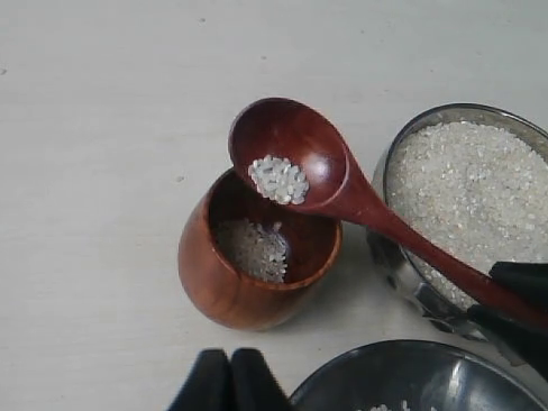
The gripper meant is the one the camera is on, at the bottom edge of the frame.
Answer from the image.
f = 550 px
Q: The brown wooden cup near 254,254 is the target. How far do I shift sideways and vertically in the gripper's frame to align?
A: 0.015 metres right / 0.039 metres down
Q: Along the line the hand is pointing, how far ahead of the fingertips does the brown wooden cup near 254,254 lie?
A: about 0.179 metres
